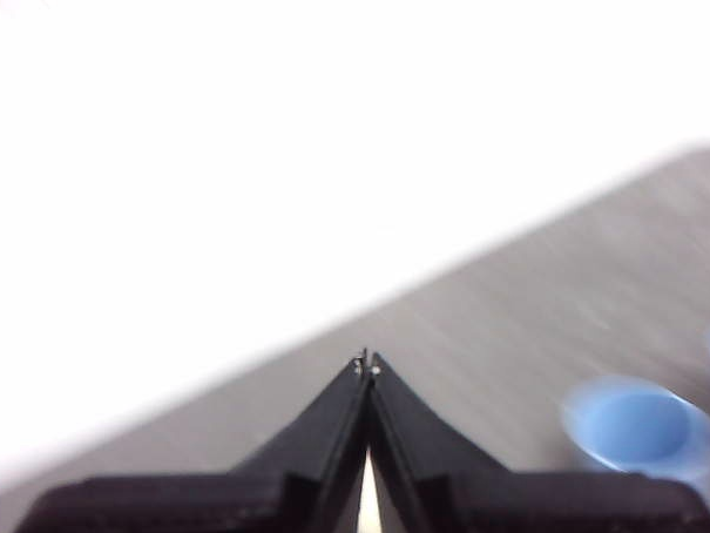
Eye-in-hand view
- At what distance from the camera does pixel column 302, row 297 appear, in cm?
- 77.0 centimetres.
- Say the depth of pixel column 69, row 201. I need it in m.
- The camera is 0.613 metres from pixel column 69, row 201.
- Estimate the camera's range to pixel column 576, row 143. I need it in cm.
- 87.7 centimetres.
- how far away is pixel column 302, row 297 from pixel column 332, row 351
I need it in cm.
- Best guess: 9.0 centimetres.
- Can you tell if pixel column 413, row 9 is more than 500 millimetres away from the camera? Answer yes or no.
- yes
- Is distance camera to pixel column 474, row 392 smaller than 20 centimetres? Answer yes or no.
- no
